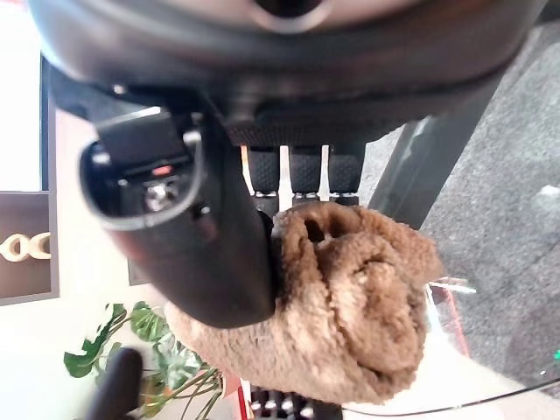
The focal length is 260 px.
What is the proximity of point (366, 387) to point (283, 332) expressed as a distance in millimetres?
30

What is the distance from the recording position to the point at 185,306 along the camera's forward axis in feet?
0.243

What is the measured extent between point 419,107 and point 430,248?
74mm

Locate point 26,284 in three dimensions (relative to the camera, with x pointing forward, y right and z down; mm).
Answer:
(1262, -1192, 323)

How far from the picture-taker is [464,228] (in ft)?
1.895

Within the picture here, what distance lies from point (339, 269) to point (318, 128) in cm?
4.4

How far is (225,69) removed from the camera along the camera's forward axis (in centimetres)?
4.7

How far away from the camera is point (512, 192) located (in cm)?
49.6

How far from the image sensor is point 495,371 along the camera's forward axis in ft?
1.740

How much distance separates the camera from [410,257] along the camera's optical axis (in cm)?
10.5

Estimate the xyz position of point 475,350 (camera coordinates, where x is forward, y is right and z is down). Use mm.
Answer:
(565, 426, 286)

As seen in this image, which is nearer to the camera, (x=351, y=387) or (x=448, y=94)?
(x=448, y=94)

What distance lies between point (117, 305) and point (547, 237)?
1.577 meters

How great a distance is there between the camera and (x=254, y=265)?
0.075 meters

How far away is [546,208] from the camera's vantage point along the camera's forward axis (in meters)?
0.450

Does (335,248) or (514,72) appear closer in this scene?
(335,248)

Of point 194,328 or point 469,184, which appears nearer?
point 194,328
